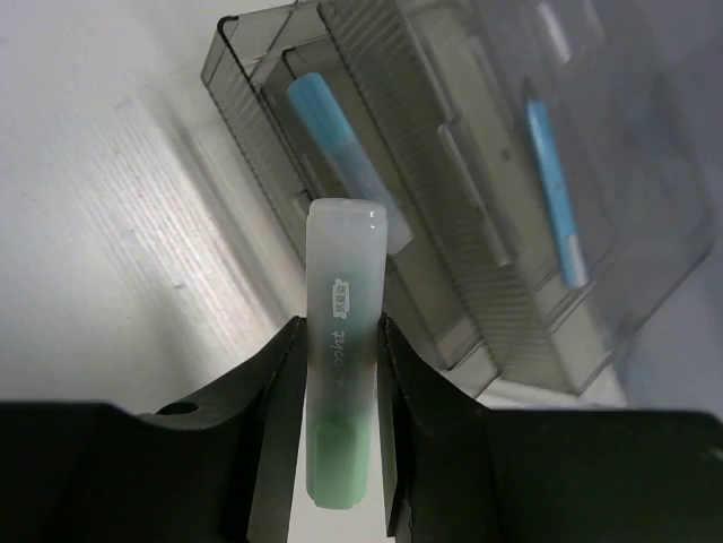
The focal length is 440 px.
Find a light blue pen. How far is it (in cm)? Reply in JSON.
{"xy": [573, 266], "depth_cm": 28.4}
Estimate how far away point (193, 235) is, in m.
0.290
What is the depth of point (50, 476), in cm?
3.1
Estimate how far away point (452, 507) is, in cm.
4.4
